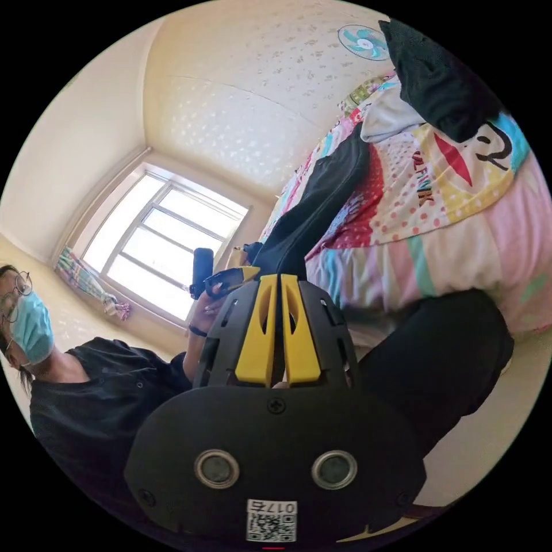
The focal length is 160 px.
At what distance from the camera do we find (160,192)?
1.922 m

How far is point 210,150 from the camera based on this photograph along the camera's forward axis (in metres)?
1.699

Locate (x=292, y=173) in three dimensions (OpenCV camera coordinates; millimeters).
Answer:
(213, -1359, 1777)

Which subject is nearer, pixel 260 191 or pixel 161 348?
pixel 161 348

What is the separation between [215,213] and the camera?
2.300 meters

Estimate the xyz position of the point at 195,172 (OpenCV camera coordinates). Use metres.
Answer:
(-1.262, -1.705, 2.001)

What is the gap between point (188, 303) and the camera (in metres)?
1.901

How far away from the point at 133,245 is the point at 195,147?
5.425 feet

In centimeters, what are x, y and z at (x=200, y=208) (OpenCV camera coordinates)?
(-116.7, -113.3, 221.2)

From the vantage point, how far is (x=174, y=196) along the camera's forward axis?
205.4 cm

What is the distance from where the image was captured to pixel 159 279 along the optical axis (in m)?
1.798

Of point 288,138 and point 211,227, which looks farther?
point 211,227

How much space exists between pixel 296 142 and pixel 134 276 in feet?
8.390

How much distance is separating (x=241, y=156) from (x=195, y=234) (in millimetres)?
1253

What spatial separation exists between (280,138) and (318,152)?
2.117ft

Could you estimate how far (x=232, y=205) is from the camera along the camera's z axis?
2.260m

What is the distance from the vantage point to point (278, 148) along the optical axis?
1.501 metres

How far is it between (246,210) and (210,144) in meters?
1.114

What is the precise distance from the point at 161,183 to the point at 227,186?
1171mm

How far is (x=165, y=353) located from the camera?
146.6 centimetres

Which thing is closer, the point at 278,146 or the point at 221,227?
the point at 278,146
